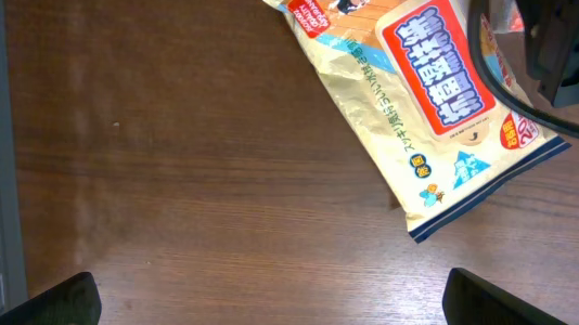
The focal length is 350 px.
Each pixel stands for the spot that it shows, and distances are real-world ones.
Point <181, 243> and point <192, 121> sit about 0.102 meters from each other.
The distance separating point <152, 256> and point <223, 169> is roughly 0.097 meters.
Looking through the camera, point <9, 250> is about 0.259 meters away.
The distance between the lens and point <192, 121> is 0.269 meters.
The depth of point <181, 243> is 0.289 meters.
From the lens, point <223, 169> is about 0.279 meters away.
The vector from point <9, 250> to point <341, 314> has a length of 0.279 meters.
